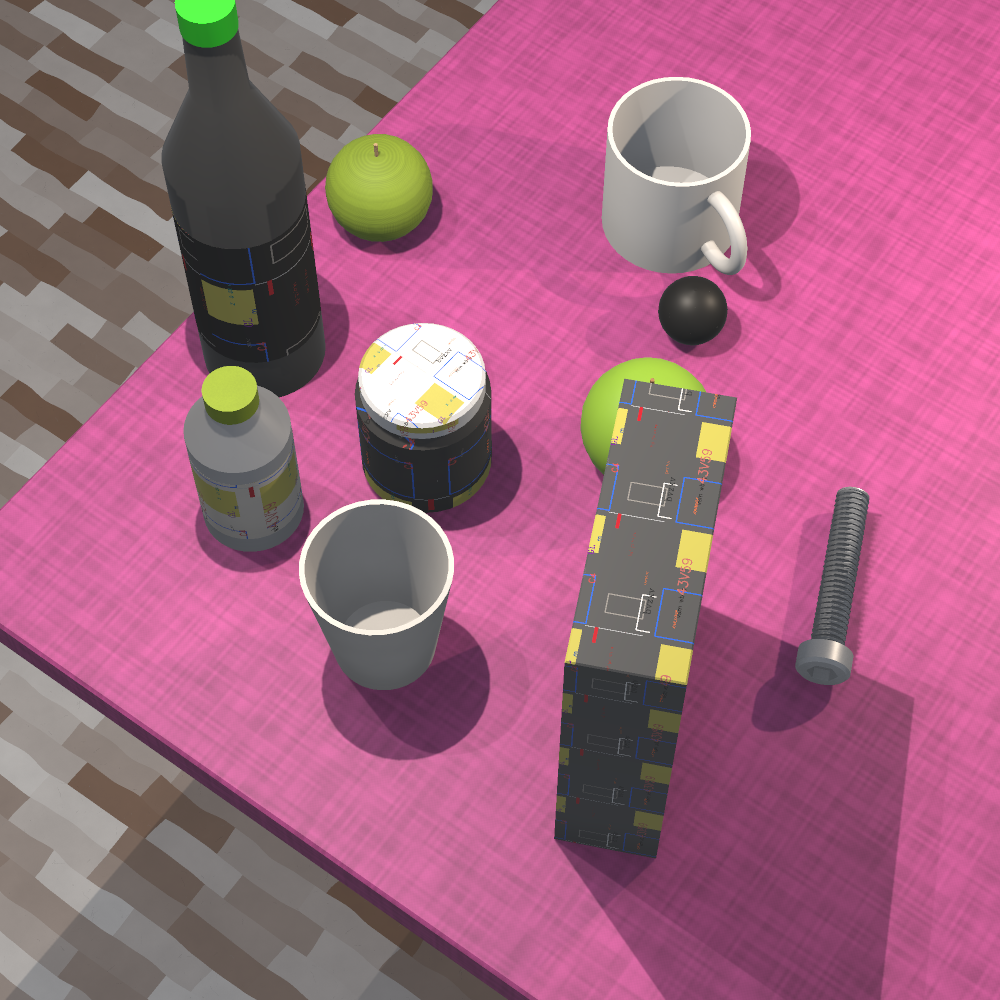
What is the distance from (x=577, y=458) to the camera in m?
1.24

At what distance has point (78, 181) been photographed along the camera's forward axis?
7.724 feet

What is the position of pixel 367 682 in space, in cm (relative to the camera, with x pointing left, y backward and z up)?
(7.4, -115.2, -10.2)

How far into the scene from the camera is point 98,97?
2420mm

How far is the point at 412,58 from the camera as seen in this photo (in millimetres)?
2451

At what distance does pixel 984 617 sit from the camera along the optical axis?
1184 millimetres

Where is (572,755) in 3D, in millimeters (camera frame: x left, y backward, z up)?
(-36, -1015, -126)

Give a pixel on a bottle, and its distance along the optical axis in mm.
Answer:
(241, 211), 1106 mm

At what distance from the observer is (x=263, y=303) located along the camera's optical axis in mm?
1179

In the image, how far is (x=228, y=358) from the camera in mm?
1230

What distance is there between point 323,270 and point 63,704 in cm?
84.6

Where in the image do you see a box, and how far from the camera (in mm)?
(639, 615), 941 mm

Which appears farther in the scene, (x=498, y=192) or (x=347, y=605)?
(x=498, y=192)

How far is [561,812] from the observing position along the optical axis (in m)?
1.08

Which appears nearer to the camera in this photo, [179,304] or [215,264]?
[215,264]

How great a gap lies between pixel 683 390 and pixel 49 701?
117.2cm

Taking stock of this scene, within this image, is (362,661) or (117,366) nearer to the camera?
(362,661)

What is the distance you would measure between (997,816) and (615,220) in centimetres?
43.9

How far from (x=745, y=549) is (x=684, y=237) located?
208 mm
